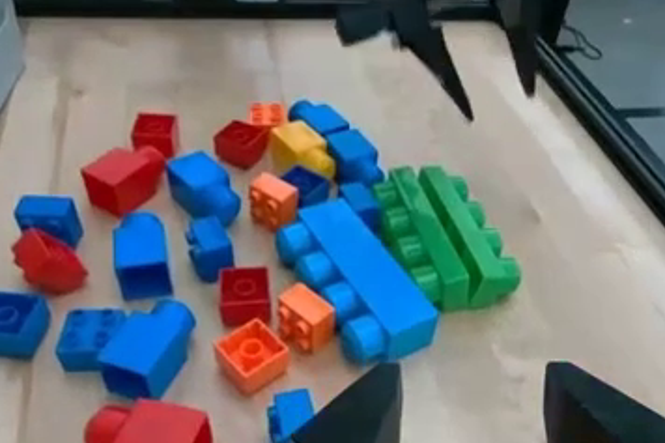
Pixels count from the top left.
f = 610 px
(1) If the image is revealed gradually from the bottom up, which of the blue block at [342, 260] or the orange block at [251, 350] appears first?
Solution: The orange block.
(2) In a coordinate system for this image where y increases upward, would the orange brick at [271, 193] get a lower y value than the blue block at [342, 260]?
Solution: No.
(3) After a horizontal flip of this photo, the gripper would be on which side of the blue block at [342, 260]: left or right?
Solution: Left.
